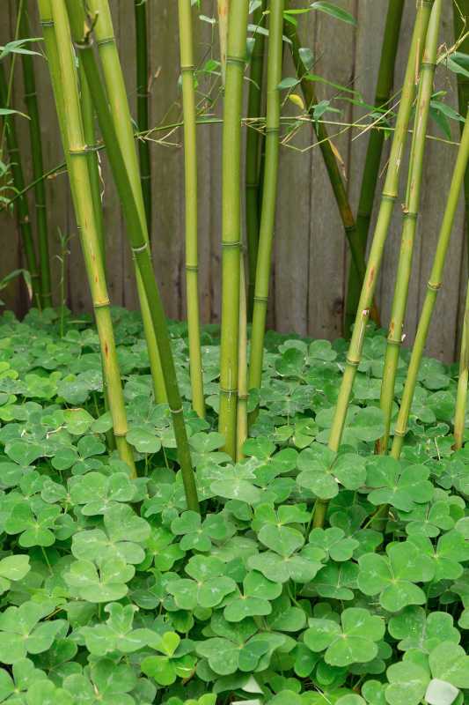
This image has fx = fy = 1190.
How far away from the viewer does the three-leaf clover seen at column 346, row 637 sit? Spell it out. four feet
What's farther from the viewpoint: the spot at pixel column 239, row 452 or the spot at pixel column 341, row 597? the spot at pixel column 239, row 452
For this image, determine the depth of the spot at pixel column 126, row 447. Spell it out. four feet
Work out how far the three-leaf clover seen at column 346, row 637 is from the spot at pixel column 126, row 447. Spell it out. one foot
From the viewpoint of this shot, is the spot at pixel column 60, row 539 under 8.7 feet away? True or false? true
